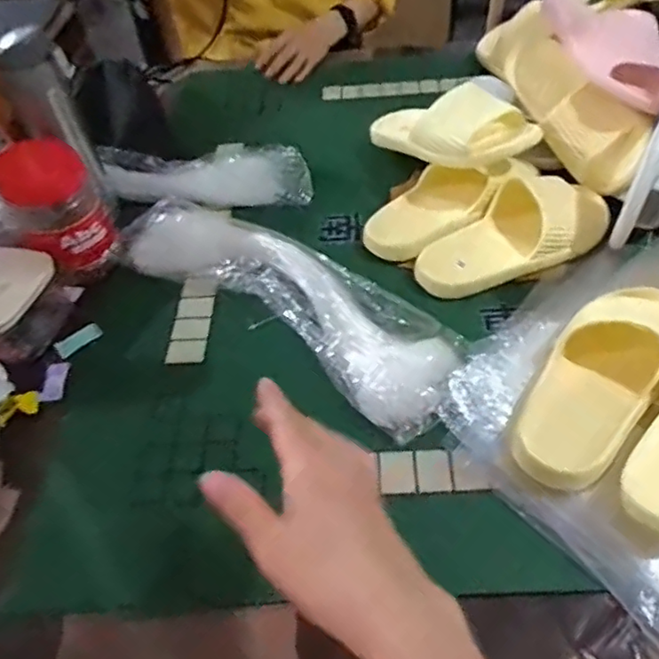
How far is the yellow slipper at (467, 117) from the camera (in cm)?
72.8
